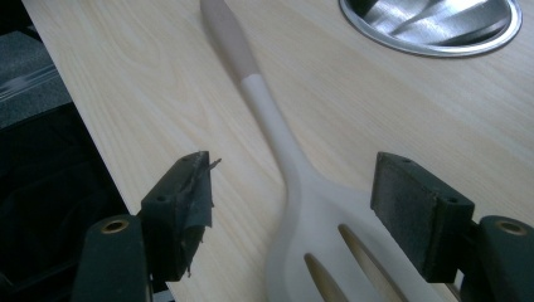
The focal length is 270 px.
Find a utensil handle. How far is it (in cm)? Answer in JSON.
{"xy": [221, 22], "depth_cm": 23.1}
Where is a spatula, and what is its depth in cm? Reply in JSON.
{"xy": [330, 227], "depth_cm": 14.1}
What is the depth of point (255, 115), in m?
0.181
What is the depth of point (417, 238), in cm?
7.5
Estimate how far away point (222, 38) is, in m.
0.219
